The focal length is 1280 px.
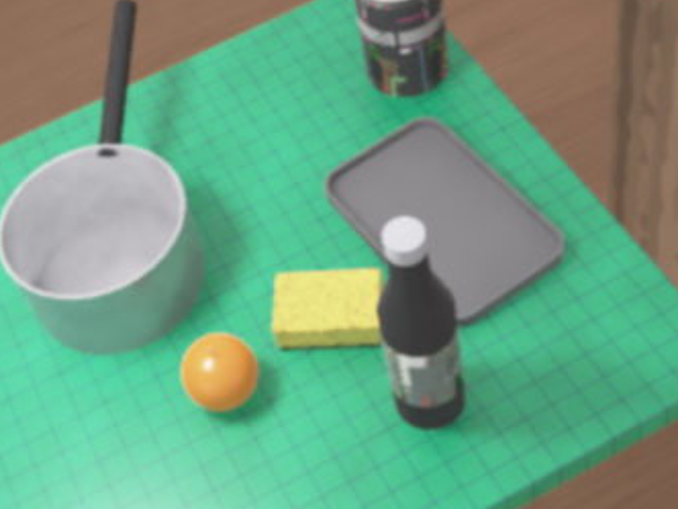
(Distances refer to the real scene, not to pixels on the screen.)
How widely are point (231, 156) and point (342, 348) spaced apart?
0.26 m

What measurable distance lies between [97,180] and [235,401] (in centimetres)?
27.3

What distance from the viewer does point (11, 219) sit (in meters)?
1.15

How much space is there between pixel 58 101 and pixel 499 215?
62.91 inches

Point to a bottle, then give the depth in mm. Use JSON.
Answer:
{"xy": [419, 332], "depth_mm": 948}

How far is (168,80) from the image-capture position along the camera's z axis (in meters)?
1.34

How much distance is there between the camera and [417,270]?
0.91m

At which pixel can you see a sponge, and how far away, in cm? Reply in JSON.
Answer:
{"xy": [327, 309], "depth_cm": 110.4}

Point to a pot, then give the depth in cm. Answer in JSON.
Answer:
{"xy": [105, 232], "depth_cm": 122.8}

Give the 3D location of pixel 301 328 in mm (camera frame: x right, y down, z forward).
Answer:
(-32, 62, 1097)

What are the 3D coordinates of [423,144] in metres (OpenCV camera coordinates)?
(0.082, -0.107, 1.240)

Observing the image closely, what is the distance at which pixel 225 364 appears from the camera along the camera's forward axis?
3.476ft

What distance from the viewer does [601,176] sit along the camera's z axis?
7.487ft

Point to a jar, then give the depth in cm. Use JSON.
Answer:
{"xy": [401, 17], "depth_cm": 118.5}

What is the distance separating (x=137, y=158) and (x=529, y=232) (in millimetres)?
364

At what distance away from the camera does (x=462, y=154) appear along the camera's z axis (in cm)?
122.6

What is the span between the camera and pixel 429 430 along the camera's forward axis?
1064 mm

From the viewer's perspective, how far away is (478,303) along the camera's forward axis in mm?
1126
